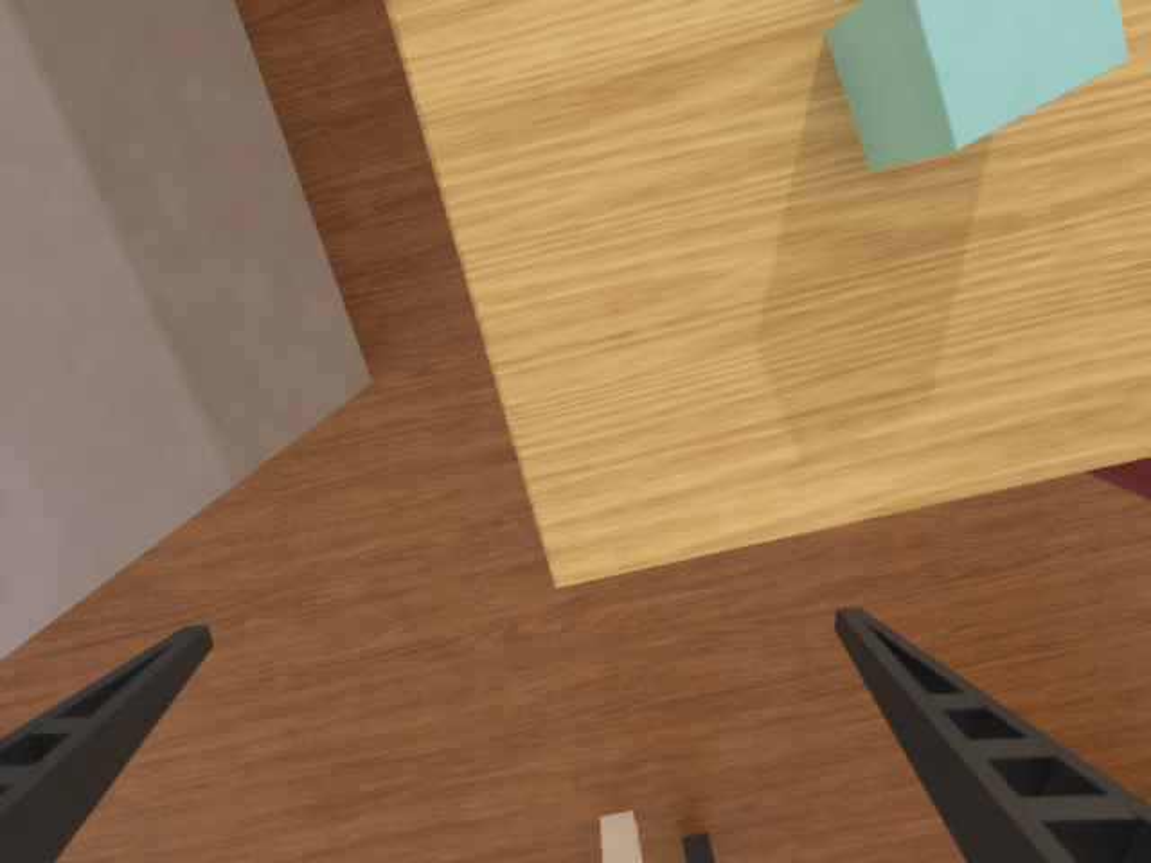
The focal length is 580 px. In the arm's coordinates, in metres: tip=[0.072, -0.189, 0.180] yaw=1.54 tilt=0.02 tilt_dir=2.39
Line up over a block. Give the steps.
Block: pixel (964, 67)
Where the gripper would land: (545, 406)
Error right in the picture ≈ 0.117 m
Error up in the picture ≈ 0.103 m
Picture right, in the arm's axes = (cos(yaw), sin(yaw)) = (cos(1.54), sin(1.54)) = (0.031, 1.000)
Picture up, in the arm's axes = (-sin(yaw), cos(yaw)) = (-1.000, 0.031)
Move = error right × picture right + error up × picture up = 0.117 × (0.031, 1.000) + 0.103 × (-1.000, 0.031) = (-0.099, 0.120) m
New position = tip + move = (0.072, -0.189) + (-0.099, 0.120) = (-0.027, -0.069) m
Length of the move = √((-0.099)² + 0.120²) = 0.156 m
Lined up before the move (within 0.02 m)? 0.156 ≥ 0.02, so no
